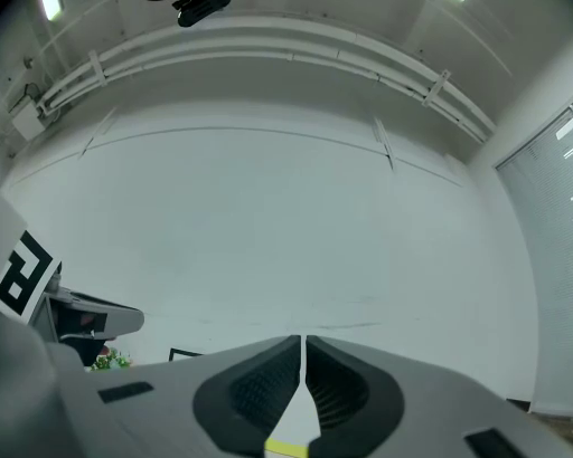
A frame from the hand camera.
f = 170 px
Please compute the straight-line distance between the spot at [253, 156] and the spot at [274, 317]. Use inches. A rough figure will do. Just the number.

33

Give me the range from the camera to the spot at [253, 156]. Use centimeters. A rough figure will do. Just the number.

93

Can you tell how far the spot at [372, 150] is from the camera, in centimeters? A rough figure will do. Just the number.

108

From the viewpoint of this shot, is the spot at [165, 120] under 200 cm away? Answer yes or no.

Yes.

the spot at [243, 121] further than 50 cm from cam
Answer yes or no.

Yes.

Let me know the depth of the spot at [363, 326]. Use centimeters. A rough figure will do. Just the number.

59

